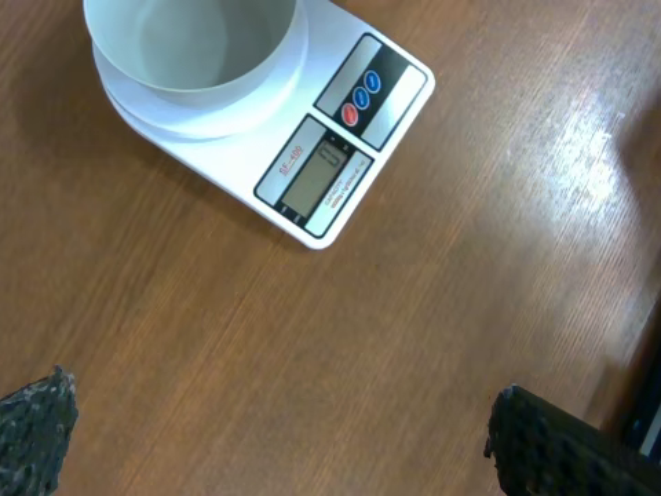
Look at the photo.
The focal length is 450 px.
Measure the gap from the fingertips to the scale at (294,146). Reply in plain English.
Approximately 22.8 centimetres.
